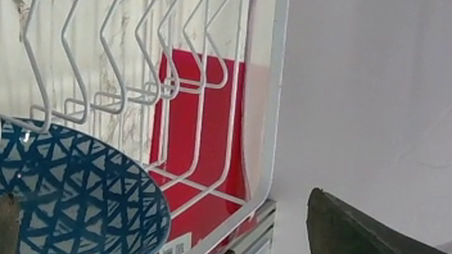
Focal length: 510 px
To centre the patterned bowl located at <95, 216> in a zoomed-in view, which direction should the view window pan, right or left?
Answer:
Left.
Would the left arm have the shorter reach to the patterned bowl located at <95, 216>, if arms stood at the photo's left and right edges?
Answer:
Yes.
